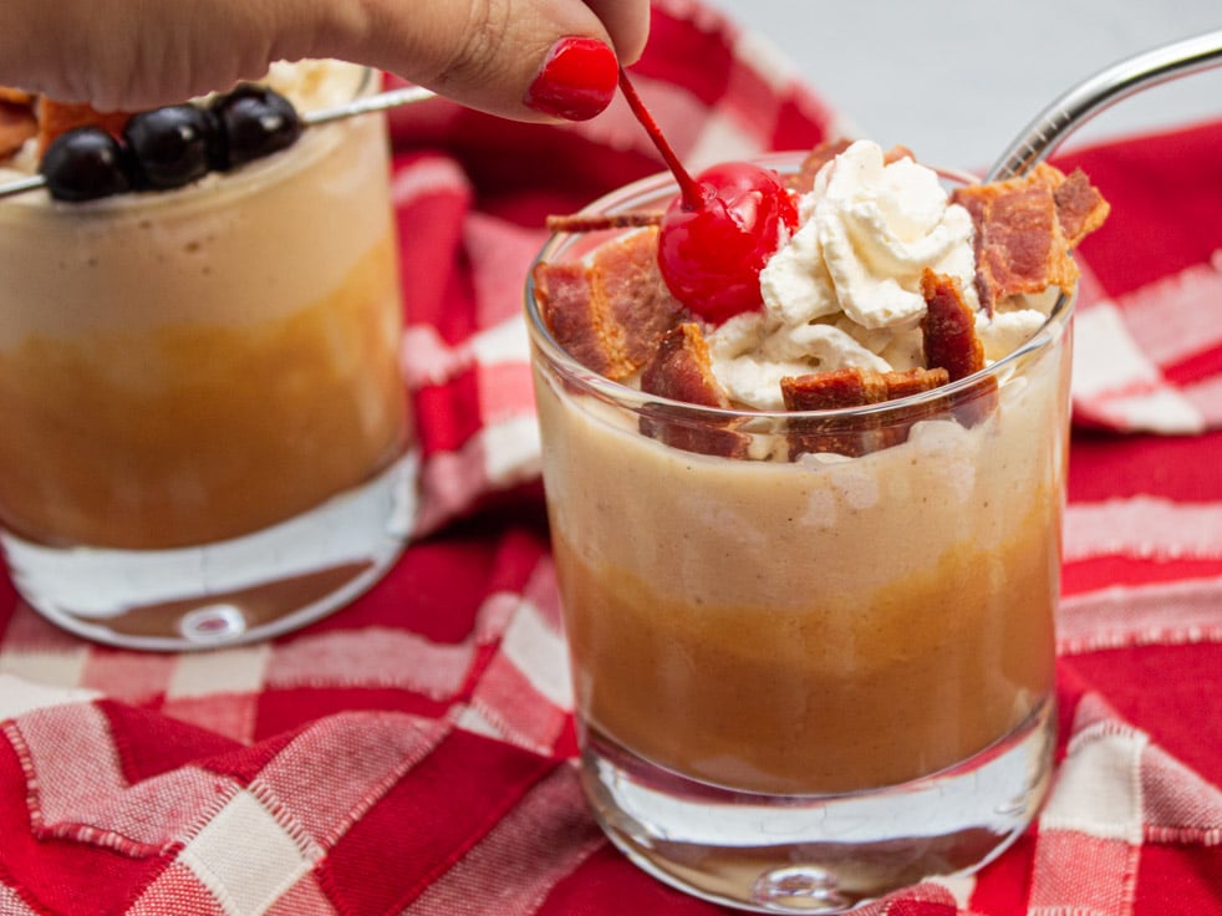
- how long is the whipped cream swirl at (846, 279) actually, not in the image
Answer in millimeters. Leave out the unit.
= 46
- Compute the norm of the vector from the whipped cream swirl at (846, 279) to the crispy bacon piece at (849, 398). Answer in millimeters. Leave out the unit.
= 22
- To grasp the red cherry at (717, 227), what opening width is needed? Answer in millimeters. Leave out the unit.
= 22
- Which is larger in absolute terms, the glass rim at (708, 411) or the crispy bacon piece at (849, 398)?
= glass rim
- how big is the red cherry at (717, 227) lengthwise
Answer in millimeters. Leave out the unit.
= 42
